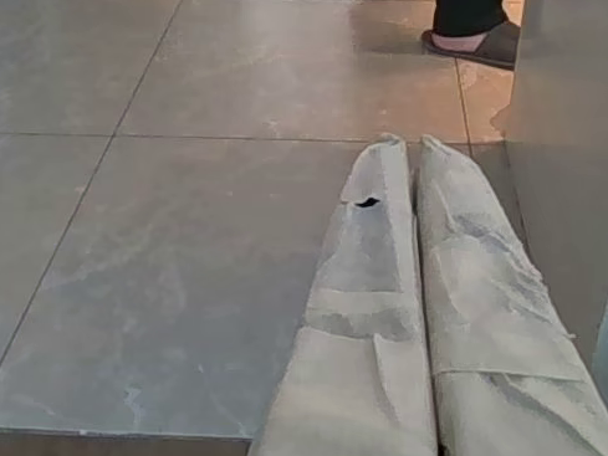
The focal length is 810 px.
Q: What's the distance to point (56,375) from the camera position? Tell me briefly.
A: Estimated at 102.1 cm.
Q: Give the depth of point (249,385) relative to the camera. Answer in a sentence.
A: It's roughly 100.2 cm from the lens.
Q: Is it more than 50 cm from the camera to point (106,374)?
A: yes
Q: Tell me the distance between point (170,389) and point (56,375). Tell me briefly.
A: 14.8 cm or so.
